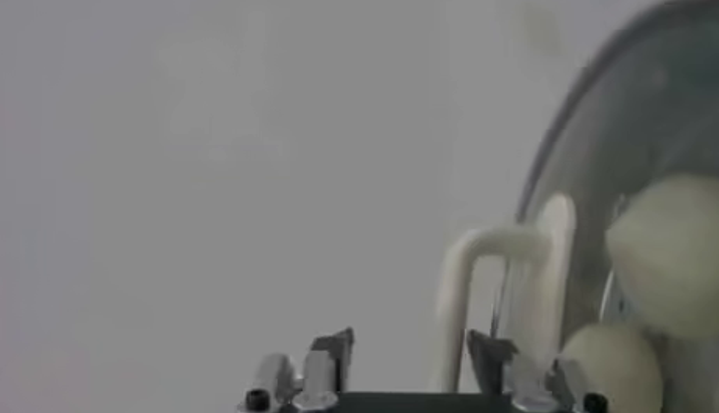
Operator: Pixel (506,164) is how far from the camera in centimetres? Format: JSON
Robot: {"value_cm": 53.3}
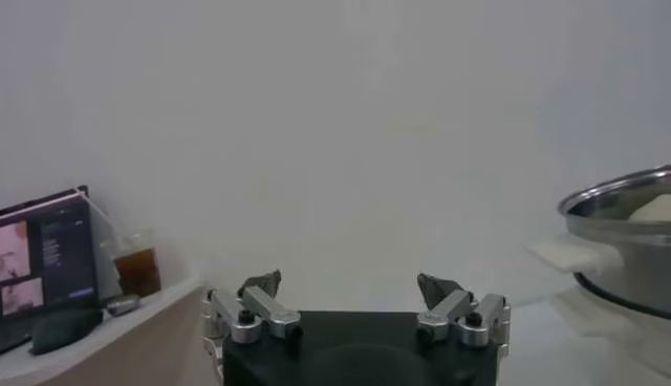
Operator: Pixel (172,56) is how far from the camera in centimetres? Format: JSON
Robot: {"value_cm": 67.4}
